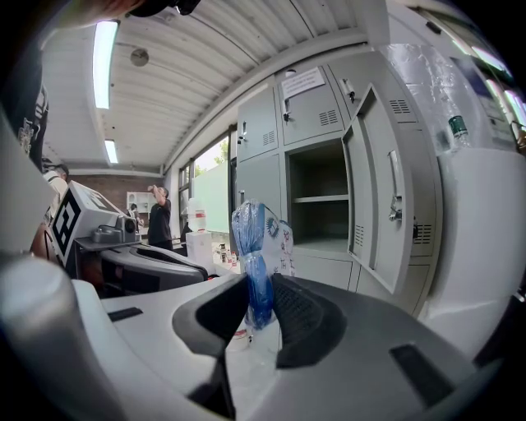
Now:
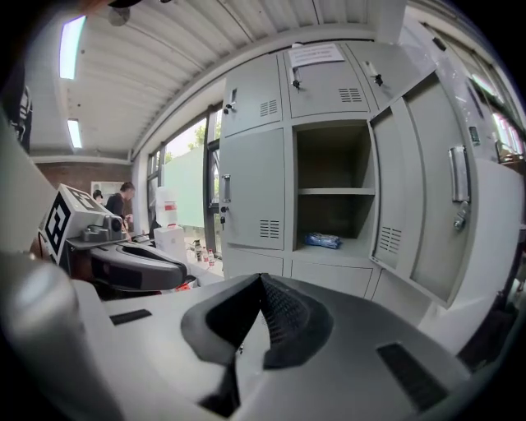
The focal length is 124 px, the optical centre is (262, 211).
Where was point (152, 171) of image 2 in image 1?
[183, 183]
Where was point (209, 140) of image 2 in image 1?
[231, 156]
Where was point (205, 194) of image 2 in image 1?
[229, 203]
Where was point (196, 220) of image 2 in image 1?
[222, 227]
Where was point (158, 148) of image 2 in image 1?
[187, 163]
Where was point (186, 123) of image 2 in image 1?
[211, 141]
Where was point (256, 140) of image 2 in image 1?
[261, 164]
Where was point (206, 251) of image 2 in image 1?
[230, 253]
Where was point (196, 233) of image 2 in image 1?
[222, 238]
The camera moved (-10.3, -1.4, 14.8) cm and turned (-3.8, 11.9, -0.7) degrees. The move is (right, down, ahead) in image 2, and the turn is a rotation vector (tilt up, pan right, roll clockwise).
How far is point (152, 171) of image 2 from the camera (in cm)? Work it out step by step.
Match in image 1: (183, 183)
Lens distortion: too large to triangulate
Estimated depth ≈ 256.9 cm
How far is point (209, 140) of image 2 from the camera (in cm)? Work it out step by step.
Match in image 1: (231, 156)
Lens distortion: too large to triangulate
Estimated depth ≈ 151.5 cm
